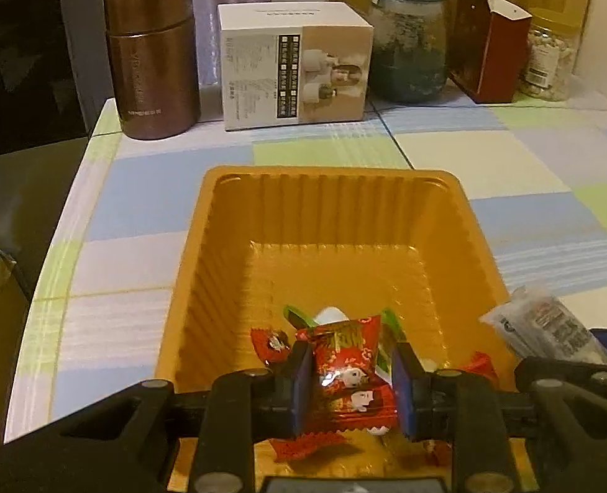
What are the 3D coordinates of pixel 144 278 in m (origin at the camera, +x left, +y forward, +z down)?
(0.136, 0.380, 0.027)

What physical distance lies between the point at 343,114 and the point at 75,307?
39.9 centimetres

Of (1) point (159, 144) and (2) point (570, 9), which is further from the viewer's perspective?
(2) point (570, 9)

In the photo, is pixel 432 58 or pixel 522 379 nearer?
pixel 522 379

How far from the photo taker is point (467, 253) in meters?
0.32

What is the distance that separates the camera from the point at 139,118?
21.28 inches

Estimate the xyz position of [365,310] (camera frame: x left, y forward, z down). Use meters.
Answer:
(-0.048, 0.357, 0.050)

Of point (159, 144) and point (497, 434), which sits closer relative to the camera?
point (497, 434)

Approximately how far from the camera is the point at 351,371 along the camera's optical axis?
0.479 ft

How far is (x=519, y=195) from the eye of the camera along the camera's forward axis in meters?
0.47

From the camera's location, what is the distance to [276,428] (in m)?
0.10

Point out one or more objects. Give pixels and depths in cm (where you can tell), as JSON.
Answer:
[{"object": "glass jar", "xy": [410, 45]}, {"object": "red snack packet", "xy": [348, 362], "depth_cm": 14.9}, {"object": "white box", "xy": [296, 64], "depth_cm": 52.5}, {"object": "nut jar", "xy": [550, 54], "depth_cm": 60.8}, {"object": "red carton", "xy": [491, 42], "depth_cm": 56.5}, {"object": "orange tray", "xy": [341, 218], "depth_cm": 39.9}]

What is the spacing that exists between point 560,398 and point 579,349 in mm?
112

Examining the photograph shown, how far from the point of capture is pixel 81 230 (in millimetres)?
428

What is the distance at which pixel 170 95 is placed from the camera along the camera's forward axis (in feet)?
1.75

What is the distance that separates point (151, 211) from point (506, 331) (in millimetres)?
365

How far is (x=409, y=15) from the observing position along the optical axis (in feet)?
1.78

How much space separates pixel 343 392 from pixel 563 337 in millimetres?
104
